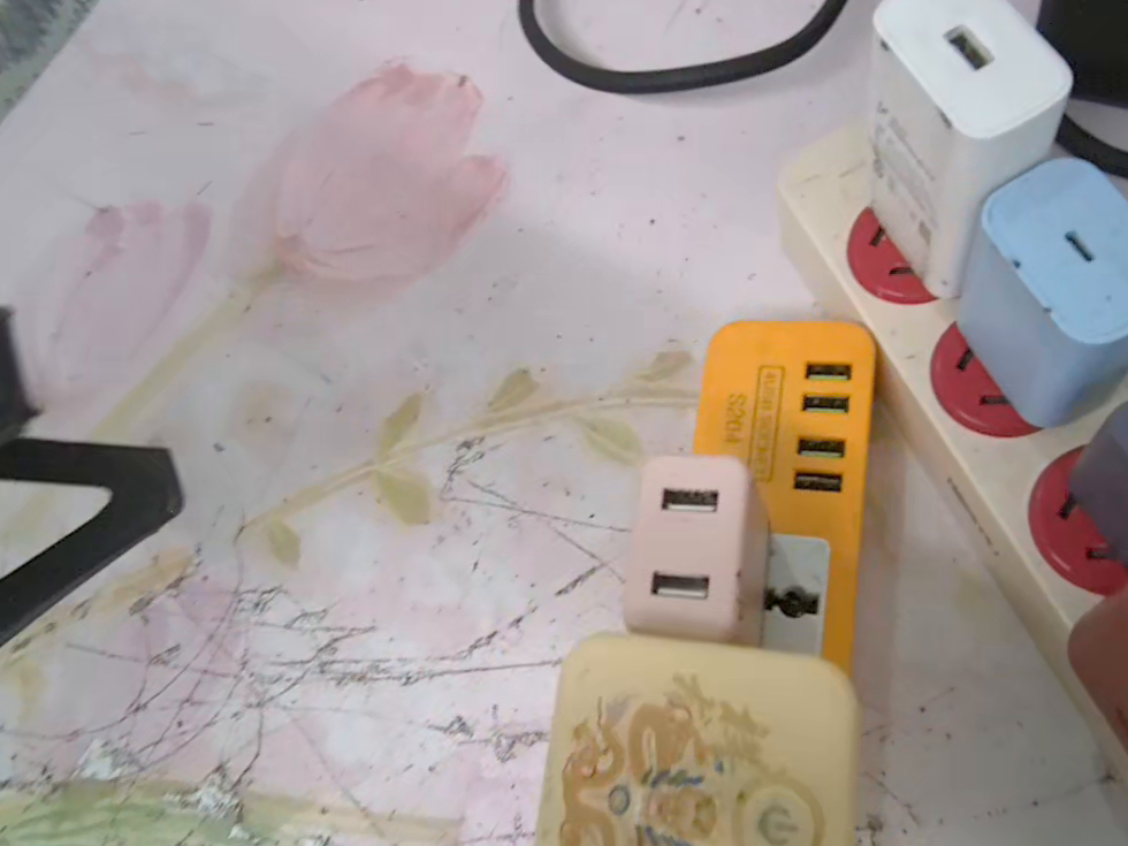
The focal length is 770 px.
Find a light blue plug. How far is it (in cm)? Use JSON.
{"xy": [1077, 279], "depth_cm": 16.6}
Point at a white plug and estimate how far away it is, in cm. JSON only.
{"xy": [970, 77], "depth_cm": 16.9}
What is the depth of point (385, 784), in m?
0.248
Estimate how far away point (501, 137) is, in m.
0.321
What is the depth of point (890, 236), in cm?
22.6
